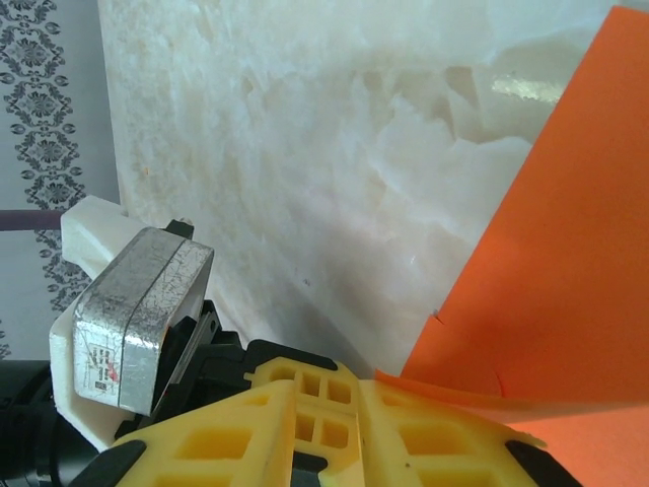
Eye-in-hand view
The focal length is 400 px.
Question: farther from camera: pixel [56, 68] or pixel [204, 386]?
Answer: pixel [56, 68]

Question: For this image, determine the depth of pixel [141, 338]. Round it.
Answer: about 10 centimetres

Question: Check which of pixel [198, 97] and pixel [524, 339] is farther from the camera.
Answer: pixel [198, 97]

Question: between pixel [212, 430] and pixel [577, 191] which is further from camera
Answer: pixel [577, 191]

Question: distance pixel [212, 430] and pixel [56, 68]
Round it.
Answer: about 58 centimetres

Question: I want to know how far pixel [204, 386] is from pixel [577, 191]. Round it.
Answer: about 14 centimetres

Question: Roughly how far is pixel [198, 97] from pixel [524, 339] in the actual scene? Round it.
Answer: about 25 centimetres

